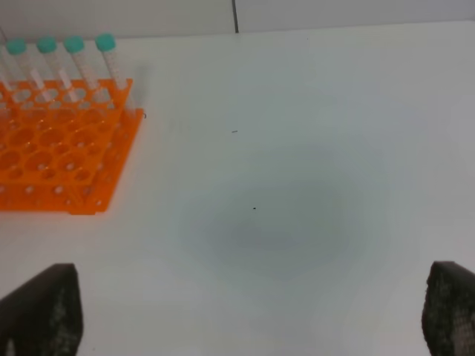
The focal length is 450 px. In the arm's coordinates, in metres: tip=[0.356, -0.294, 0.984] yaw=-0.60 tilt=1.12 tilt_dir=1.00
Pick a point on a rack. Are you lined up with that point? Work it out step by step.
Rack: at (56, 159)
Going straight down, the gripper lands: below the image
Gap right in the image ≈ -0.204 m
Gap up in the image ≈ 0.271 m
Image right, in the arm's axes = (cos(yaw), sin(yaw)) = (cos(-0.60), sin(-0.60)) = (0.825, -0.565)
Image up, in the arm's axes = (-sin(yaw), cos(yaw)) = (0.565, 0.825)
Move = gap right × image right + gap up × image up = -0.204 × (0.825, -0.565) + 0.271 × (0.565, 0.825) = (-0.015, 0.339) m
New position = tip + move = (0.356, -0.294) + (-0.015, 0.339) = (0.341, 0.045) m
Distance to move = √((-0.015)² + 0.339²) = 0.339 m
Lined up (within 0.02 m)? 0.339 ≥ 0.02, so no
